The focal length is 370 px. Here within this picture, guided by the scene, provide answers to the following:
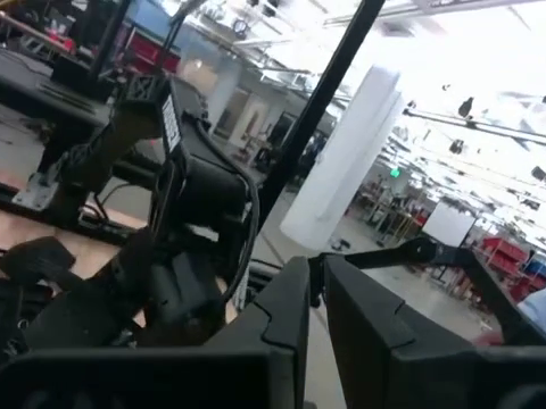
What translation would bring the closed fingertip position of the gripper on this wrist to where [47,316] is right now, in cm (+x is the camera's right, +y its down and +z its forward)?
(-19.0, 6.7, 18.1)

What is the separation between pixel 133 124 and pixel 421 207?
4.989 m

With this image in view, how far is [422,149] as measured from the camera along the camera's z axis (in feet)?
16.704

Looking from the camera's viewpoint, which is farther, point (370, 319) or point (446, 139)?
point (446, 139)

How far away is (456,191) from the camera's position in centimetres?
491.4

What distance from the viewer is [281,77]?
5128mm

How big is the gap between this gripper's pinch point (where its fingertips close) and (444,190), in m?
5.404

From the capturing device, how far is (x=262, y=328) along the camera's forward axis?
0.209 feet

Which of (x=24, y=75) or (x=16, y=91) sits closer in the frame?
(x=16, y=91)

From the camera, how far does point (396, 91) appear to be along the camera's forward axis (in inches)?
145.62

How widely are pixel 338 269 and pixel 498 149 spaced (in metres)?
5.421

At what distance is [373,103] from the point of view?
372.5cm

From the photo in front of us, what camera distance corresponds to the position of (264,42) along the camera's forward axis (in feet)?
17.015

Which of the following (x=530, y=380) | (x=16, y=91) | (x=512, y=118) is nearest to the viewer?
(x=530, y=380)

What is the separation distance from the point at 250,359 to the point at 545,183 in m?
5.391

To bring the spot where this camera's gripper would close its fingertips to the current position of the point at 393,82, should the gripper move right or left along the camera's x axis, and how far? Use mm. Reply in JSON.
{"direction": "right", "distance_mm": 1181}

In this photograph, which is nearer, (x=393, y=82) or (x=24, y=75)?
(x=24, y=75)

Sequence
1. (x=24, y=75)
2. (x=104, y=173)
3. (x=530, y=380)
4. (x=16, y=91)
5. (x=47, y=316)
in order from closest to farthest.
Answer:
(x=530, y=380)
(x=47, y=316)
(x=104, y=173)
(x=16, y=91)
(x=24, y=75)

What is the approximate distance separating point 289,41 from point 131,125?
5.056 metres

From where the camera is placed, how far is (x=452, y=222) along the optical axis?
4716 mm

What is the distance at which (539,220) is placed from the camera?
4385 mm

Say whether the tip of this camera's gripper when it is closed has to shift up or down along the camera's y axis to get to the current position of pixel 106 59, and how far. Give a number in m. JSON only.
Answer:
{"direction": "up", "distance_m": 0.486}

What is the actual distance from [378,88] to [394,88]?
0.515ft

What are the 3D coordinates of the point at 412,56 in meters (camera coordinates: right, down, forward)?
(1.477, -1.571, 3.854)

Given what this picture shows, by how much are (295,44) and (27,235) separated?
199.69 inches

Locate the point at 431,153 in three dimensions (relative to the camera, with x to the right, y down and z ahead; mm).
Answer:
(2207, -702, 5048)

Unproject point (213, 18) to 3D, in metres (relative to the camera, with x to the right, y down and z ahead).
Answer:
(-0.831, -2.599, 5.183)
